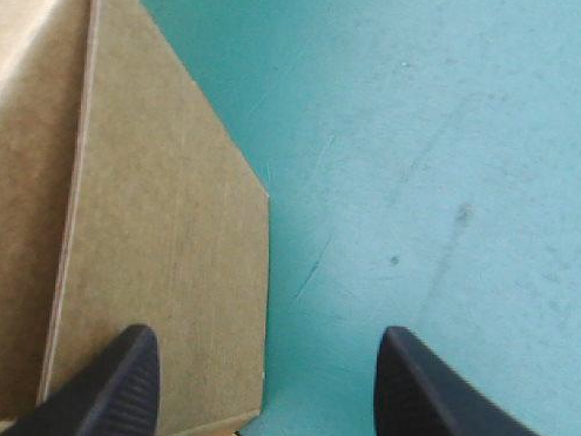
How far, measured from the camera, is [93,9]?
0.376ft

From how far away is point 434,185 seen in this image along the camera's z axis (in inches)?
10.98

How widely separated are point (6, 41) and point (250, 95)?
208 millimetres

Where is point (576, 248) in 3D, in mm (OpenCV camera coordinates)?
(125, 13, 264)

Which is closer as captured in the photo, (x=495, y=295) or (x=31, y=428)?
(x=31, y=428)

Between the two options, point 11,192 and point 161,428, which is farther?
point 161,428

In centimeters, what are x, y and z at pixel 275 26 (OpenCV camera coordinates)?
(-0.8, -10.2, 31.0)

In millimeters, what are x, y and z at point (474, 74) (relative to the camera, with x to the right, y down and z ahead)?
(89, -69, 288)

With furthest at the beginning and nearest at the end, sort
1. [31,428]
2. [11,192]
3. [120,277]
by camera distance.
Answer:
[120,277], [11,192], [31,428]

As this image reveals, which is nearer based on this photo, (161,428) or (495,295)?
(161,428)

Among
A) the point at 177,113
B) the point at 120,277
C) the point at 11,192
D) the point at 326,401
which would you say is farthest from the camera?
the point at 326,401

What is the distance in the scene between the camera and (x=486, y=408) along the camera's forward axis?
0.294 feet

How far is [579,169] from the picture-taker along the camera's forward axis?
0.271 m

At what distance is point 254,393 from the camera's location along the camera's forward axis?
25.1cm

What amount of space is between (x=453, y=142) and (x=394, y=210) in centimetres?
4.3

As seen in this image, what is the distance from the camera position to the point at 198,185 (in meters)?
0.177

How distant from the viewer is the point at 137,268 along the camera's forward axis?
13.4cm

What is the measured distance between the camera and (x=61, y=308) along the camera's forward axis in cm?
10.5

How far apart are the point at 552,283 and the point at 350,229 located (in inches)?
3.55

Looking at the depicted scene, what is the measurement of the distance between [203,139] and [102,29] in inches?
2.58

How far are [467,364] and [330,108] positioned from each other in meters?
0.137

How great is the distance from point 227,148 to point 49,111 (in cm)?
10.4

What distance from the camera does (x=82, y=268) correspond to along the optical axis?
4.39 inches
